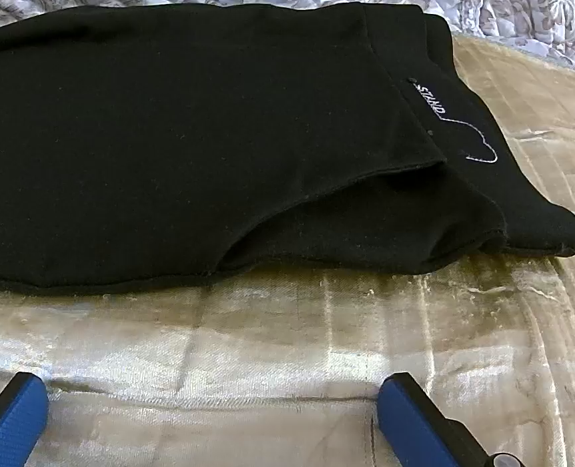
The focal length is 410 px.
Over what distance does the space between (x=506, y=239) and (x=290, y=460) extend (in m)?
0.105

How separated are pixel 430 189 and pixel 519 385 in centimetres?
8.1

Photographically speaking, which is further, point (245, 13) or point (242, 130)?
point (245, 13)

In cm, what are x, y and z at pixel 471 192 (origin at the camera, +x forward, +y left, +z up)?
(15.0, -7.3, 1.7)

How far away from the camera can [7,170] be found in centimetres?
13.9

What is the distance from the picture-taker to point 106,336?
0.364 ft

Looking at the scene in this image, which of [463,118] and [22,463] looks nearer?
[22,463]

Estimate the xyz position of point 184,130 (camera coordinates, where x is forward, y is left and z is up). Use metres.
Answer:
(0.171, 0.044, 0.046)

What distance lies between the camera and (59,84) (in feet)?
0.628

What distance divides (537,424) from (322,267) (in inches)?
3.60

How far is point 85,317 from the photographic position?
0.114 m

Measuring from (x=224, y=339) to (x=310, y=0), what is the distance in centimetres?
41.6

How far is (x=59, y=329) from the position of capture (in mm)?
109

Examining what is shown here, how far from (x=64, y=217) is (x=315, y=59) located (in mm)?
173

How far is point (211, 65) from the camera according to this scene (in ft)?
0.709

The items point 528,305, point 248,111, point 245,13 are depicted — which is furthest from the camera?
point 245,13

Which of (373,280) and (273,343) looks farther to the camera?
(373,280)

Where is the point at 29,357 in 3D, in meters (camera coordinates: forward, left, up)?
(0.101, 0.076, -0.037)

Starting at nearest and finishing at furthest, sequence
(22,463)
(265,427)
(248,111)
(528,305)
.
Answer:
(22,463) < (265,427) < (528,305) < (248,111)

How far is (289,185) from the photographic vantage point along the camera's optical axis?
0.487 ft

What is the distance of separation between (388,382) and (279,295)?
4.5 cm

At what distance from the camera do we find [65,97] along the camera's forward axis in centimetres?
18.2

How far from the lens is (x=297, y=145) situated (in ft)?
0.562
